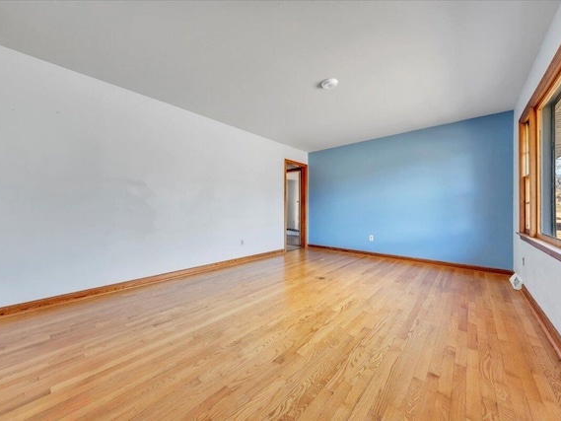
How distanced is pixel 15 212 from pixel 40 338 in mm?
1131

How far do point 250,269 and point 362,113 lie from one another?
8.89ft

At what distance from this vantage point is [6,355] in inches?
55.6

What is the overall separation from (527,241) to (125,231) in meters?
4.26

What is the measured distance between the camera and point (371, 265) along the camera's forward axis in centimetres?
384

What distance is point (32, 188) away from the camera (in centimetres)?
204

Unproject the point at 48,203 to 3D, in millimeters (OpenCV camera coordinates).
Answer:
(-2170, -64, 2129)

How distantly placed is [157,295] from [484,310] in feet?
10.2

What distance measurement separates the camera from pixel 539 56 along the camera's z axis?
213 centimetres

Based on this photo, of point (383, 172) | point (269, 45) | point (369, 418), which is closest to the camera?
point (369, 418)

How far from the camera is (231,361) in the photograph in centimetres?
142

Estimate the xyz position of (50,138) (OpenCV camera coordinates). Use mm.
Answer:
(-2163, -675, 2142)

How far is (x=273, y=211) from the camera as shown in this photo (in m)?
4.74

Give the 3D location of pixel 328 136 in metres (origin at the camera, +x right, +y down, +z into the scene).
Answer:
(0.86, -1.34, 4.39)

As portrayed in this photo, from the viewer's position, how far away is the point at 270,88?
8.60 feet

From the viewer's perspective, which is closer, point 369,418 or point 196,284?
point 369,418

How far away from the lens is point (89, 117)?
2.37 m

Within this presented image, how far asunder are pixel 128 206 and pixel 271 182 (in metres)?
2.59

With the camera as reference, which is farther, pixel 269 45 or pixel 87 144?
pixel 87 144

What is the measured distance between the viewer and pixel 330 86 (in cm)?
257

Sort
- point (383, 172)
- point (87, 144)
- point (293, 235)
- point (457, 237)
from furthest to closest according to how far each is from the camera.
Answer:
1. point (293, 235)
2. point (383, 172)
3. point (457, 237)
4. point (87, 144)

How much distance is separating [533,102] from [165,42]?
3362 millimetres

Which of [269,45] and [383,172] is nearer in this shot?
[269,45]
